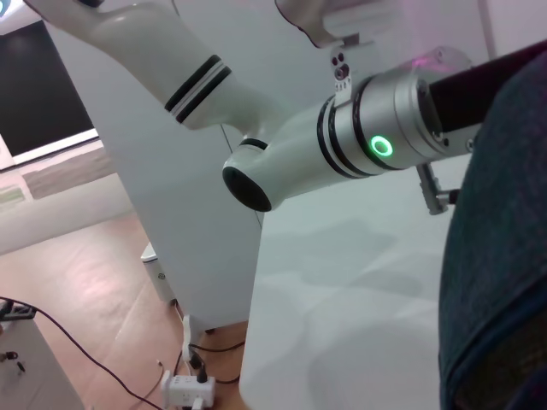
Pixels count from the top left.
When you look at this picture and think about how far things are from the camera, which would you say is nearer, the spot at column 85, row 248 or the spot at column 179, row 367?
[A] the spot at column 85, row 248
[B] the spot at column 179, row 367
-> [B]
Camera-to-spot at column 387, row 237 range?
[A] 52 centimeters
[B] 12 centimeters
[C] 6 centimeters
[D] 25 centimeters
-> [A]
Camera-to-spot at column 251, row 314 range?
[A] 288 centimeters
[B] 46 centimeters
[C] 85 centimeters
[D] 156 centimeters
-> [B]
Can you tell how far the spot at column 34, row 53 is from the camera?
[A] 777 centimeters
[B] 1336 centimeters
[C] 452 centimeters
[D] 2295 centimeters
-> [C]
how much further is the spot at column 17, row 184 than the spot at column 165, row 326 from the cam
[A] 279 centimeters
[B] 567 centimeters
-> [A]
